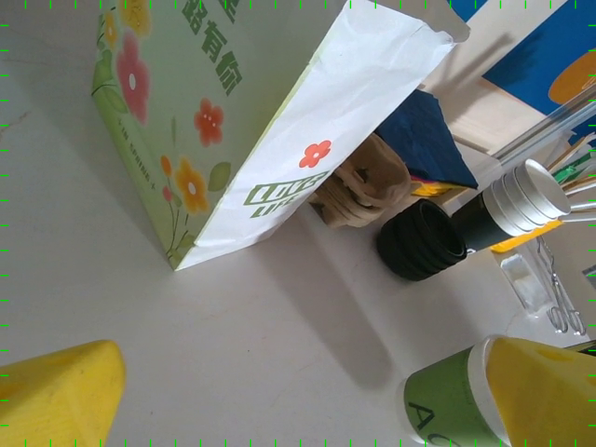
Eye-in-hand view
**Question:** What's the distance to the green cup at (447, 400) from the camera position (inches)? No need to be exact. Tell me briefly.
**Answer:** Close to 12 inches.

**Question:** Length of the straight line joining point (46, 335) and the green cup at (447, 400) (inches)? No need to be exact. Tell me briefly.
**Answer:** The distance is about 12 inches.

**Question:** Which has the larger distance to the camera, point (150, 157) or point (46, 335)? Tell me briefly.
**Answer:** Point (150, 157) is deeper.

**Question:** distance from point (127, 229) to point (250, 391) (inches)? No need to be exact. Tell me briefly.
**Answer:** Somewhere around 7 inches.

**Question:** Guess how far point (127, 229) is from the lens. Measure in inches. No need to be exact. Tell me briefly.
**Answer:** 13 inches or so.

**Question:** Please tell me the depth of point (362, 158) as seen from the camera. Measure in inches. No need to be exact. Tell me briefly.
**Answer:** 18 inches or so.

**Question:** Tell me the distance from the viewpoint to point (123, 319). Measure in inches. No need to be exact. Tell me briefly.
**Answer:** The camera is 11 inches from point (123, 319).

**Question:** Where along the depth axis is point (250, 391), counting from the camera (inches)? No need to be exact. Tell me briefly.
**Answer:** 12 inches or so.

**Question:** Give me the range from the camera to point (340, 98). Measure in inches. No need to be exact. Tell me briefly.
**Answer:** The depth is 8 inches.

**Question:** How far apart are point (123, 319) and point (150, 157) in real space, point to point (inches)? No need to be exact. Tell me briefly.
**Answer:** I'd say 5 inches.

